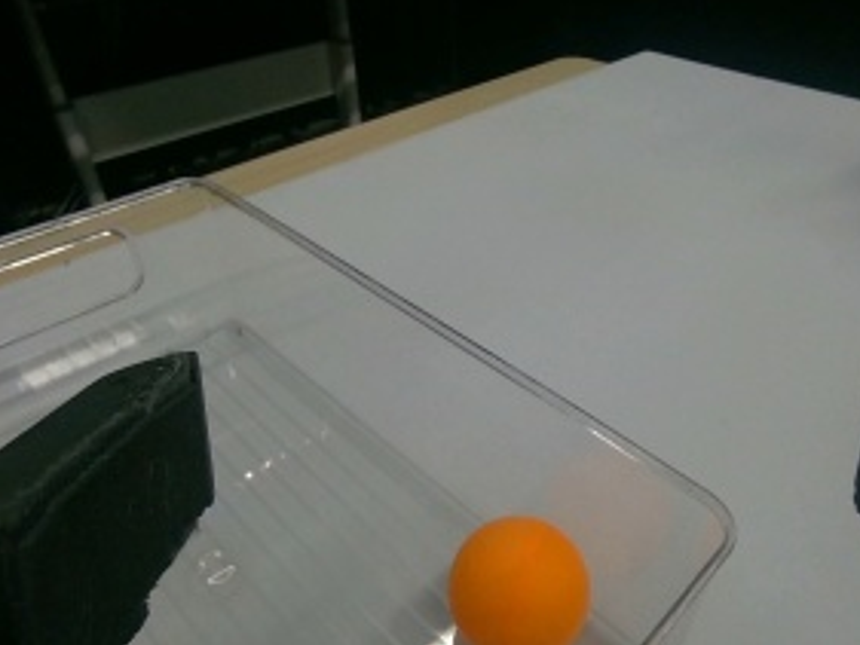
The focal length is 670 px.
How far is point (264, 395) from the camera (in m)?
0.290
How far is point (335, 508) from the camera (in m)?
0.243
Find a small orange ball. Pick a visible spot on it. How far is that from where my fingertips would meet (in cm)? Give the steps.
Where the fingertips would meet: at (531, 377), depth ≈ 11.4 cm
Small orange ball: at (515, 585), depth ≈ 17.6 cm
Ahead = object depth - fingertip depth = 17.6 - 11.4 = 6.2 cm
Right of the fingertips ≈ 0.1 cm
Down from the fingertips ≈ 5.9 cm
Total distance = √(ahead² + right² + down²) = √(6.2² + 0.1² + 5.9²) = 8.6 cm
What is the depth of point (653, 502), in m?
0.164
